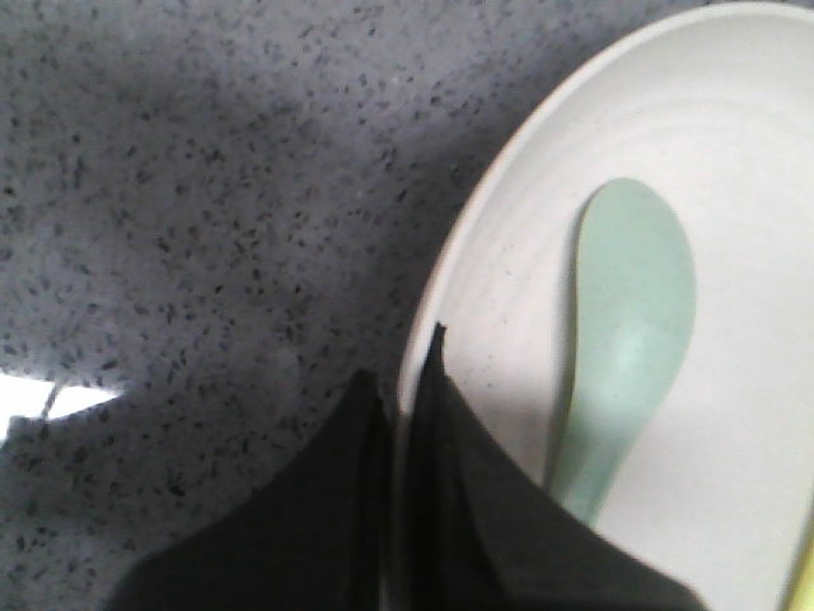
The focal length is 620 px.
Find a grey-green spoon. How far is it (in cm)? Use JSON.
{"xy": [634, 257], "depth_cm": 17.3}
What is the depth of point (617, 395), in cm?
17.2
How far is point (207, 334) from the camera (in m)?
0.148
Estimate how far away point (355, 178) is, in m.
0.160
